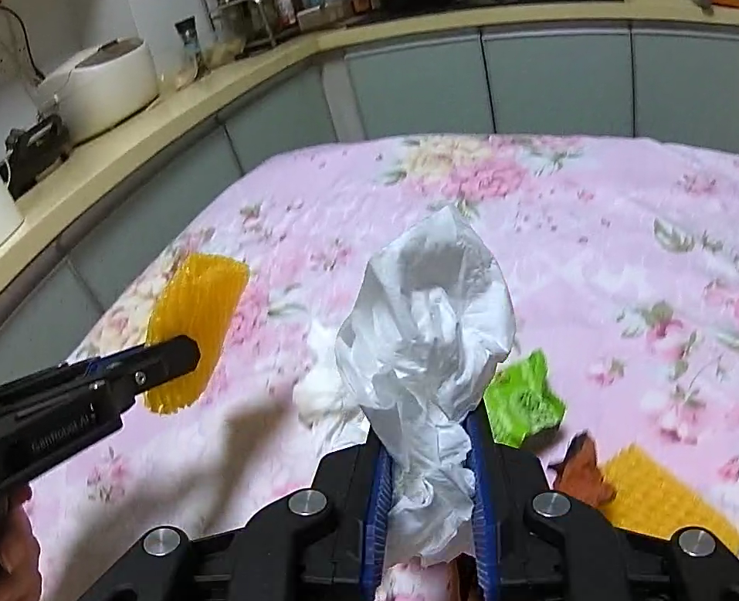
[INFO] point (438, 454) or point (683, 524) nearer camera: Point (438, 454).
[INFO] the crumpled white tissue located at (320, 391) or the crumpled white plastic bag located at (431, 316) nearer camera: The crumpled white plastic bag.
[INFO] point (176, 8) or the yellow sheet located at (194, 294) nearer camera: The yellow sheet located at (194, 294).
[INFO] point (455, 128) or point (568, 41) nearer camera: Point (568, 41).
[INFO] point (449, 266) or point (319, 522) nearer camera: Point (319, 522).
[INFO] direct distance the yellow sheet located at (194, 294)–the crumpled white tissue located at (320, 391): 94 mm.
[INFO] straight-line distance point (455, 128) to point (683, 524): 1158 mm.
